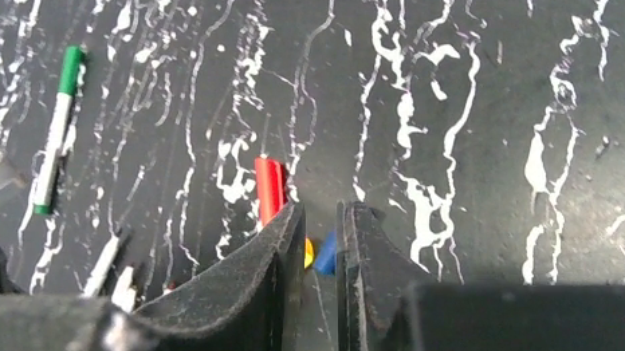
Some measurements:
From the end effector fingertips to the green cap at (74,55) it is fifteen inches.
